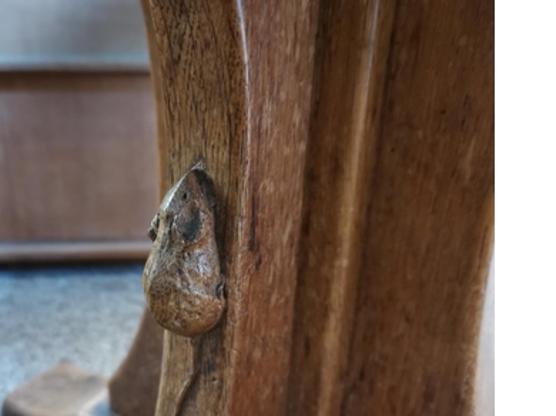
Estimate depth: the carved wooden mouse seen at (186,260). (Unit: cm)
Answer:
36.6 cm.
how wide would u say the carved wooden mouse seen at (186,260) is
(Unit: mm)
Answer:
26 mm.
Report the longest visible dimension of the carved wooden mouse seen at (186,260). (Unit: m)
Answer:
0.062 m.
